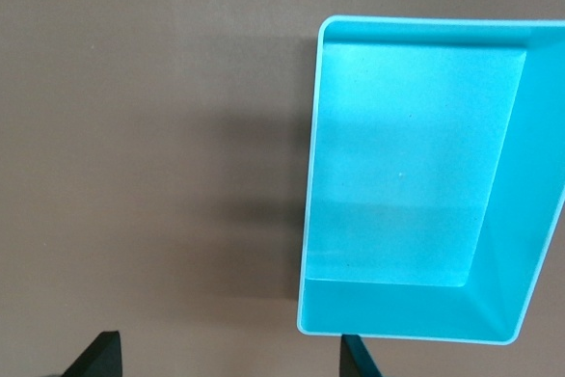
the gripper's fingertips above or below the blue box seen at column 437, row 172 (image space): Below.
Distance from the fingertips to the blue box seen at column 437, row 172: 375 mm.
